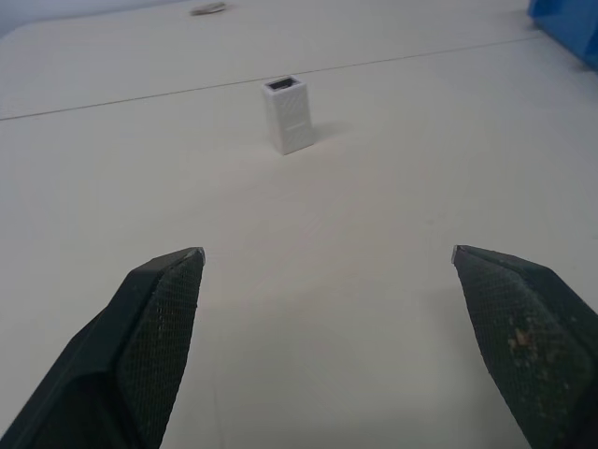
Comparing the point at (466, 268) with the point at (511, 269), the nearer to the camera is the point at (511, 269).
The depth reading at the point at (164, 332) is 7.4 centimeters.
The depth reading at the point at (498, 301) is 7.7 centimeters.
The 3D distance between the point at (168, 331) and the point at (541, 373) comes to 7.2 centimeters.
